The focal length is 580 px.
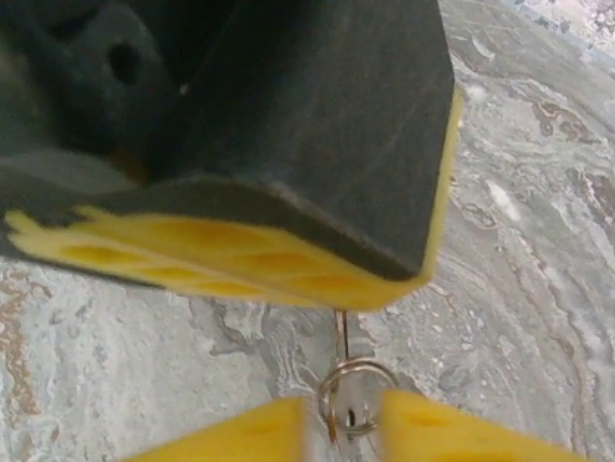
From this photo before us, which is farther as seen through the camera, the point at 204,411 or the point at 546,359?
the point at 546,359

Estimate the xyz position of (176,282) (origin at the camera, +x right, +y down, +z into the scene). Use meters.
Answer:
(-0.018, 0.007, 0.080)

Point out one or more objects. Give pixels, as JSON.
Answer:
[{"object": "small key ring", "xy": [357, 362]}]

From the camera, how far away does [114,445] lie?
0.21m

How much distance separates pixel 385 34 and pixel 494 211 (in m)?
0.29

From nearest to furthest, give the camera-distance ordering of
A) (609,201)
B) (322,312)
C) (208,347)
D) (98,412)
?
(98,412) → (208,347) → (322,312) → (609,201)

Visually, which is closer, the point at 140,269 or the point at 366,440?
the point at 140,269

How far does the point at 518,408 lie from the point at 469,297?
0.191ft

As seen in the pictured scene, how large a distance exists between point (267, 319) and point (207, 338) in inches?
1.09

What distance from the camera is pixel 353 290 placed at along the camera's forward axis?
0.07 metres

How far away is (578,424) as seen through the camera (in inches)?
10.04

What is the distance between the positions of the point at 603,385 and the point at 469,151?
16.4 centimetres

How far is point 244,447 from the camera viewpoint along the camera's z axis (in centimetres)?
7.4

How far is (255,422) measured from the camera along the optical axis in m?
0.08

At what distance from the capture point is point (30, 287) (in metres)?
0.24

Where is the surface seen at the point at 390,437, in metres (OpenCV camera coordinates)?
(0.011, 0.027, 0.076)

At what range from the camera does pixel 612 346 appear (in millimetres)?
288

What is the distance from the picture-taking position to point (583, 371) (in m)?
0.27
